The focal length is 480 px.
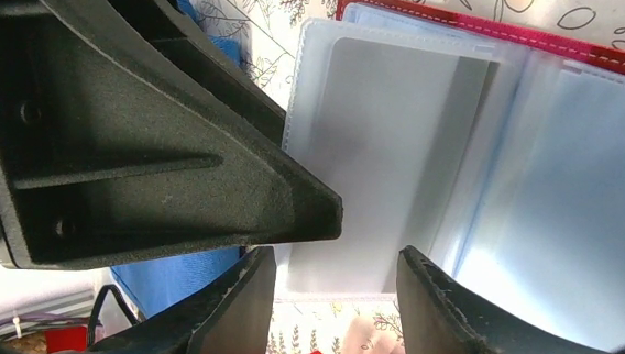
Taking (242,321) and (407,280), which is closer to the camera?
(242,321)

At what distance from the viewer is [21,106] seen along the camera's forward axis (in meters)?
0.116

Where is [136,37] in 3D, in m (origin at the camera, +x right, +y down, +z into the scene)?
(-0.041, -0.032, 0.114)

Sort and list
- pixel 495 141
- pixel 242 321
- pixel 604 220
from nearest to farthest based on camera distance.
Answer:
pixel 242 321, pixel 604 220, pixel 495 141

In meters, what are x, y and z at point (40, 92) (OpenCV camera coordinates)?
(-0.066, -0.020, 0.120)

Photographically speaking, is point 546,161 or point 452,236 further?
point 452,236

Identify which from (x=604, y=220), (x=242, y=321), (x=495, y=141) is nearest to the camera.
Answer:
(x=242, y=321)

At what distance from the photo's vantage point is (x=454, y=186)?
0.503 feet

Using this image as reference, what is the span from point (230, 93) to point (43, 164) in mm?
53

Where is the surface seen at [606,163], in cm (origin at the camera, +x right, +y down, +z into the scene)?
(7.7, -0.4, 12.1)

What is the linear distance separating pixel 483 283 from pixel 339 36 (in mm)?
94

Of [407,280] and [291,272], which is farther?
[291,272]

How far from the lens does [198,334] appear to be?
78 mm

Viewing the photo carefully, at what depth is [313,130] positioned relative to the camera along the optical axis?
0.129m

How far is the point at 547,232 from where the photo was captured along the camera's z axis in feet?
0.441

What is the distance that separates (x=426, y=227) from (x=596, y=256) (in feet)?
0.170

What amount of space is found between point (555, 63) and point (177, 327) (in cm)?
11.7

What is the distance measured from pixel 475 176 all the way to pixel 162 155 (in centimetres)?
9.5

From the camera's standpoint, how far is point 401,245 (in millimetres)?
157

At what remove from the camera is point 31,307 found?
0.733 metres

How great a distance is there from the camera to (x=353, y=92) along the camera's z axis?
127mm

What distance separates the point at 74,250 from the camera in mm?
127
